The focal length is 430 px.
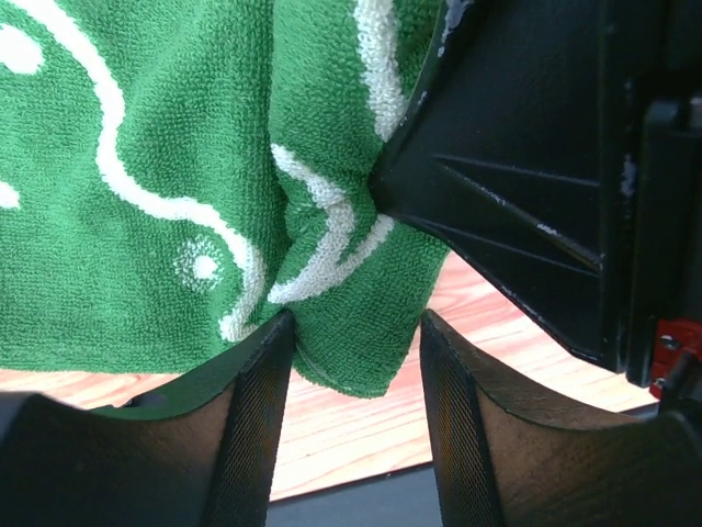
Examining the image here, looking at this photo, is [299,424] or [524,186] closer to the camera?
[524,186]

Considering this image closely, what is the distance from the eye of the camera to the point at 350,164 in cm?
10.9

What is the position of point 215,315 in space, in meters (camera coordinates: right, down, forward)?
(-0.046, 0.016, 0.138)

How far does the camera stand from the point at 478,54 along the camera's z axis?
60 millimetres

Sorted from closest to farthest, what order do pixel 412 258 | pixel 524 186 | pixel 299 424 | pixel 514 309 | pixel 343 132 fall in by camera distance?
pixel 524 186 → pixel 343 132 → pixel 412 258 → pixel 514 309 → pixel 299 424

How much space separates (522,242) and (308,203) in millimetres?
58

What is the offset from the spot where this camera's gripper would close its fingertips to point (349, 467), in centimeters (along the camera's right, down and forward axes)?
(-0.3, 6.7, 3.7)

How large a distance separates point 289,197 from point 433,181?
0.046m

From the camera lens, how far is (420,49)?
0.095 meters

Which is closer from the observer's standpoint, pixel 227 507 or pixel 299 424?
pixel 227 507

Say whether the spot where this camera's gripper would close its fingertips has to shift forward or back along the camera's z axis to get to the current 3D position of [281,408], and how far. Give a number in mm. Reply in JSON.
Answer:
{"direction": "back", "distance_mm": 24}

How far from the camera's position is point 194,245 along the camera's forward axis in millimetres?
134

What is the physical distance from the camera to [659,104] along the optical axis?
0.039 meters

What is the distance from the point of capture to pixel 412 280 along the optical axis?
5.02 inches

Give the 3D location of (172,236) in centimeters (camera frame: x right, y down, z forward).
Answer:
(-5.7, -0.9, 13.1)

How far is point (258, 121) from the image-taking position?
4.36 inches

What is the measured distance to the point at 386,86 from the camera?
0.097 metres

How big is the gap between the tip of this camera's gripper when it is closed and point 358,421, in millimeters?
51

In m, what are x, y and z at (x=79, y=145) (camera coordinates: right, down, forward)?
(-0.082, -0.036, 0.124)

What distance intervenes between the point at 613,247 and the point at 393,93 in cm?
6.3

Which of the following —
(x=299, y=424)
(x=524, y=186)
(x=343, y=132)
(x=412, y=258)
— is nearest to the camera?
(x=524, y=186)

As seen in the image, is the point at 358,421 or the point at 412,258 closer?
the point at 412,258

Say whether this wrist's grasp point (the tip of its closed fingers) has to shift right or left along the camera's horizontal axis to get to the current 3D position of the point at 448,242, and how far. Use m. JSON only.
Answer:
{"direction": "right", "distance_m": 0.023}

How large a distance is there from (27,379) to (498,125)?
0.202m

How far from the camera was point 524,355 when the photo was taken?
0.164 m

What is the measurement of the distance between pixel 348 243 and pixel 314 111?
0.123 feet
